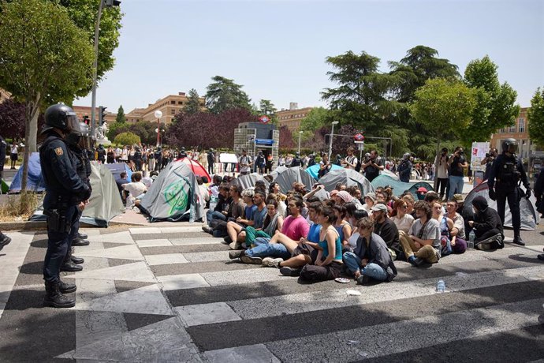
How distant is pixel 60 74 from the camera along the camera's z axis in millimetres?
10422

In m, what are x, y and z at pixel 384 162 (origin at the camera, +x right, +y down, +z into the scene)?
(9.01, -1.49, 35.28)

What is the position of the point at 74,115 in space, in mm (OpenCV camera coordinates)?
(-2223, -741, 4953)

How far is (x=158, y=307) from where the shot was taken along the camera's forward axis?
15.8ft

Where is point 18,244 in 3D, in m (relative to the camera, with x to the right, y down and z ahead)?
(-4.38, 1.08, 7.60)

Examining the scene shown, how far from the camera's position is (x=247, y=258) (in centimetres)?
686

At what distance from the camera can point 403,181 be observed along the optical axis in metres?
14.7

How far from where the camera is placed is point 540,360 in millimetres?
3773

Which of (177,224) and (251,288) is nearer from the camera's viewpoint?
(251,288)

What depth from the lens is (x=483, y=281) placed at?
6.20m

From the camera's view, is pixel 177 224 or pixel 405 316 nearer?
pixel 405 316

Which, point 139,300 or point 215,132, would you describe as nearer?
point 139,300

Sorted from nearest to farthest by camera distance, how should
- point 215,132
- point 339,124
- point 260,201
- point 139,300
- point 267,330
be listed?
point 267,330
point 139,300
point 260,201
point 339,124
point 215,132

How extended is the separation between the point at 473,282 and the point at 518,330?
1774mm

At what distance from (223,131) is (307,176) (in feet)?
176

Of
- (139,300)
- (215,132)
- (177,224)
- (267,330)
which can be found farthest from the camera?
(215,132)

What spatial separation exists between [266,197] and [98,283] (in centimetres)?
405

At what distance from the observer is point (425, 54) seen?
51125 mm

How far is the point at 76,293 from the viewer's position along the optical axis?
17.1 feet

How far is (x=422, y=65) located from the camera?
5109cm

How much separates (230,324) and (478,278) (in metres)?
3.89

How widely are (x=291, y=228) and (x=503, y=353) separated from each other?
3813 millimetres

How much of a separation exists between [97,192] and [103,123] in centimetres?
1701
